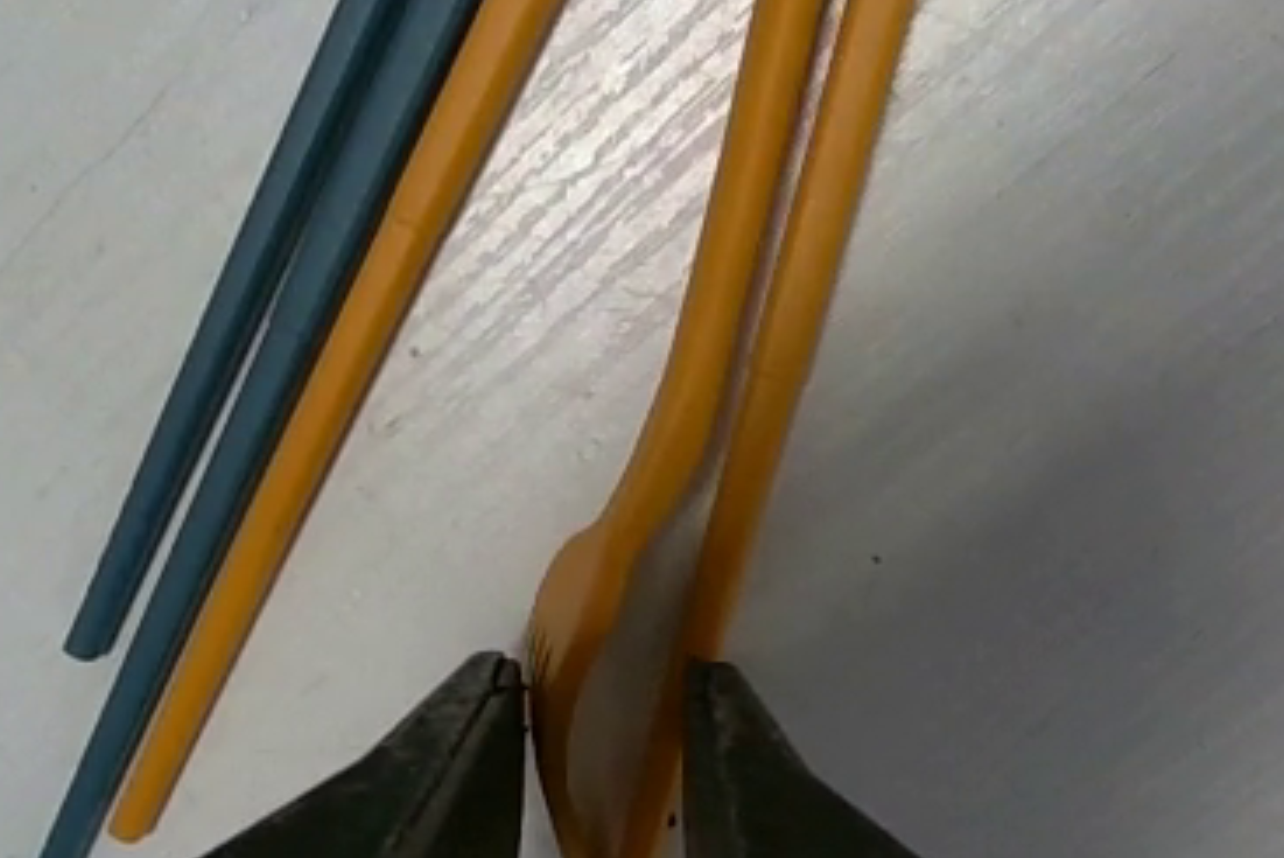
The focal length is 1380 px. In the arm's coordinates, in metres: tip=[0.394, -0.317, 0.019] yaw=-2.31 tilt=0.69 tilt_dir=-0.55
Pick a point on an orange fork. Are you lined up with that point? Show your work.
Orange fork: pixel (586, 583)
Going straight down, the gripper lands at: (610, 672)
Error right in the picture: about -0.002 m
Error up in the picture: about 0.011 m
Picture right, in the arm's axes = (cos(yaw), sin(yaw)) = (cos(-2.31), sin(-2.31)) = (-0.674, -0.739)
Picture up, in the arm's axes = (-sin(yaw), cos(yaw)) = (0.739, -0.674)
Move = error right * picture right + error up * picture up = -0.002 * (-0.674, -0.739) + 0.011 * (0.739, -0.674) = (0.009, -0.006) m
Goal = tip + move = (0.394, -0.317) + (0.009, -0.006) = (0.403, -0.323) m
Distance to move = sqrt(0.009^2 + (-0.006)^2) = 0.011 m
Lined up (within 0.02 m)? 0.011 < 0.02, so yes
